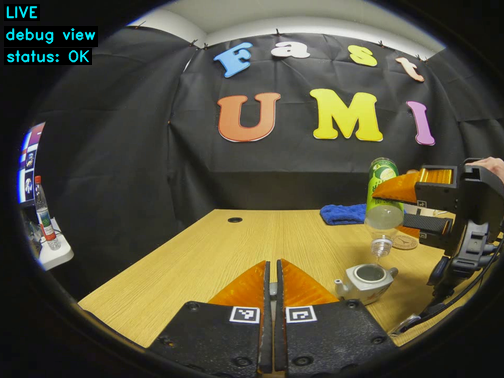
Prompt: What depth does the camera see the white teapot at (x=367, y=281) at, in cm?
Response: Roughly 12.6 centimeters.

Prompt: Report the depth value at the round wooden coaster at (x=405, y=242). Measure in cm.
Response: I'd say 26.0 centimeters.

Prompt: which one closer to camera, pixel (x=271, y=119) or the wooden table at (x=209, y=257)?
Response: Going with the wooden table at (x=209, y=257).

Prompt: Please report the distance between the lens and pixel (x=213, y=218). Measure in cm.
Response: That's 60.8 centimeters.

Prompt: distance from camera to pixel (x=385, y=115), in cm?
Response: 53.0 centimeters, roughly.

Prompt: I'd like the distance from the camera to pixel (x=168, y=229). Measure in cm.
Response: About 73.8 centimeters from the camera.

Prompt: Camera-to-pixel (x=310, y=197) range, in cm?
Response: About 65.6 centimeters from the camera.

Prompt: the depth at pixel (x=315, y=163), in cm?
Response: 63.3 centimeters or so.

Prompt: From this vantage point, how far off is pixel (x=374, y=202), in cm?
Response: About 18.1 centimeters.

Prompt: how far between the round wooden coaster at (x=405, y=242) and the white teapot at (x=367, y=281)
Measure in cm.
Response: I'd say 28.3 centimeters.

